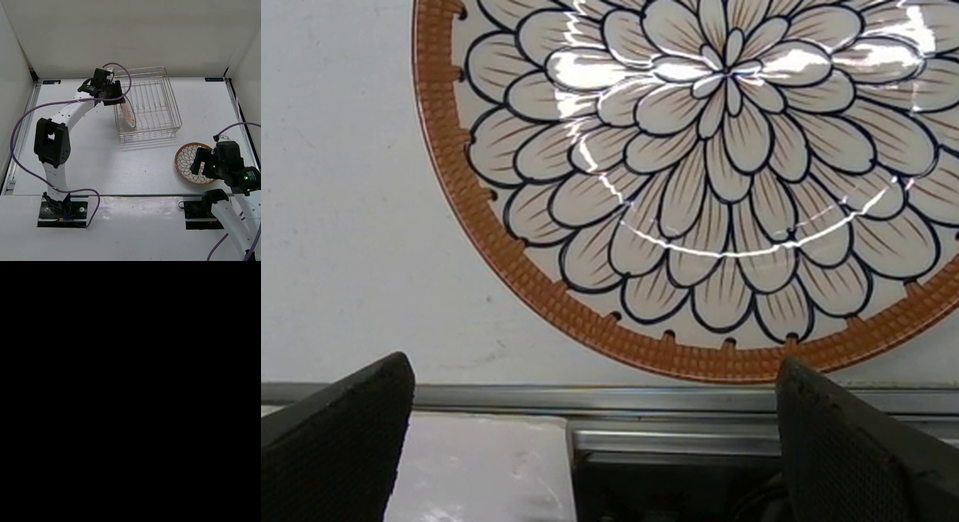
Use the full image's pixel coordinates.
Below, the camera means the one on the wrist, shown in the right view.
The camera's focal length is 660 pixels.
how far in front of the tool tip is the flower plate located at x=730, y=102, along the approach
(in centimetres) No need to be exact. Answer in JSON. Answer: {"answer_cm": 12}
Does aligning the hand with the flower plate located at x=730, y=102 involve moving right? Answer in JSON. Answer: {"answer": true}
